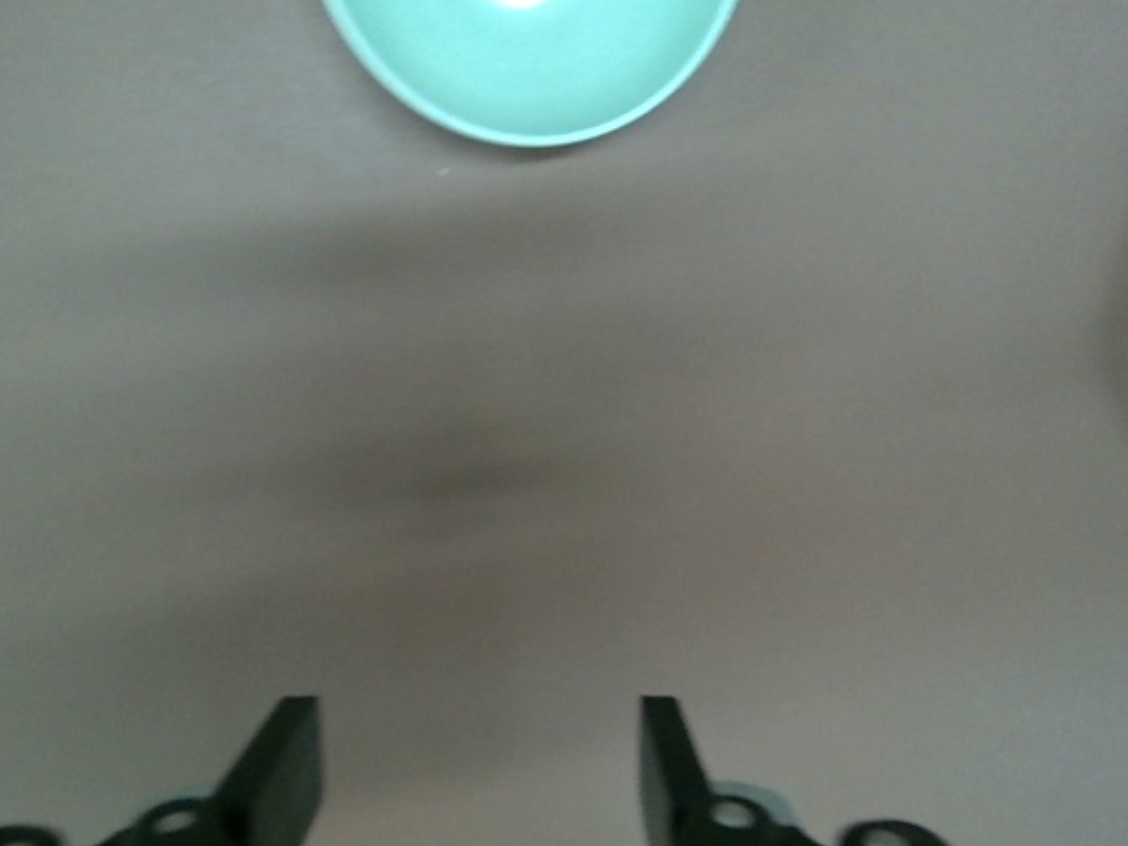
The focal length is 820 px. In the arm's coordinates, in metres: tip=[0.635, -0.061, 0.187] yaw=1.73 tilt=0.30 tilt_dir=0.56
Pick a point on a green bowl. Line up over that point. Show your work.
Green bowl: at (531, 15)
Spot straight below the gripper: (450, 414)
Offset right in the picture ~ 0.036 m
Offset up in the picture ~ 0.150 m
Picture right, in the arm's axes = (cos(yaw), sin(yaw)) = (cos(1.73), sin(1.73)) = (-0.159, 0.987)
Picture up, in the arm's axes = (-sin(yaw), cos(yaw)) = (-0.987, -0.159)
Move = offset right * picture right + offset up * picture up = 0.036 * (-0.159, 0.987) + 0.150 * (-0.987, -0.159) = (-0.154, 0.012) m
New position = tip + move = (0.635, -0.061) + (-0.154, 0.012) = (0.481, -0.049) m
Distance to move = sqrt((-0.154)**2 + 0.012**2) = 0.154 m
Lined up before moving (within 0.02 m)? 0.154 >= 0.02, so no
